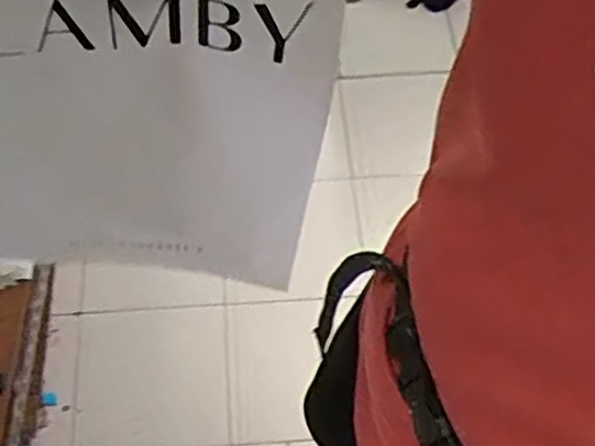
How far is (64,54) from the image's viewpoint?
1.659 feet

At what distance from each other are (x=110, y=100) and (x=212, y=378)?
1094 millimetres

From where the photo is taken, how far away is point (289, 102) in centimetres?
54.1

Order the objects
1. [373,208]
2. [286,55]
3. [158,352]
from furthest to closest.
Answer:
[373,208] > [158,352] > [286,55]

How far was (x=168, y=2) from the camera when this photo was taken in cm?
46.9

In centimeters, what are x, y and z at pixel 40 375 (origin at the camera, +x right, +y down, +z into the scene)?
(-51.7, 30.6, 150.8)

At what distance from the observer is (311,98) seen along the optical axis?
0.53 m

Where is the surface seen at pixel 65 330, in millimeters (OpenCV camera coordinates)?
(-483, 223, 1569)

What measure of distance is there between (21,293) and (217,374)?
1.797 feet

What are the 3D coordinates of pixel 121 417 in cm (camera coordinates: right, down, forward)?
(-35.9, 39.8, 152.8)

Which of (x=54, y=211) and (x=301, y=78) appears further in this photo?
(x=54, y=211)

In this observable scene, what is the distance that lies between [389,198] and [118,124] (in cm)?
140.2

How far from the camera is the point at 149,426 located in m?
1.52

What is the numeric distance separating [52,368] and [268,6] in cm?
123.1

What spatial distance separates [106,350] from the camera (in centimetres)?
156.6

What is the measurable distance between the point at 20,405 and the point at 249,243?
591mm

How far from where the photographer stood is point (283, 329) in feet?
5.19

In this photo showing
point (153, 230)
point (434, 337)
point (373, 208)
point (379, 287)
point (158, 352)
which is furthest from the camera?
point (373, 208)

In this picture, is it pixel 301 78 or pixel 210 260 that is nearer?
pixel 301 78

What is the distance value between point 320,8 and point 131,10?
0.383ft

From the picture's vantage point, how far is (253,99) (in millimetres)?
553

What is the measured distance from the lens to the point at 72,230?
668 millimetres

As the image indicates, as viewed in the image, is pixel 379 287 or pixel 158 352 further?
pixel 158 352
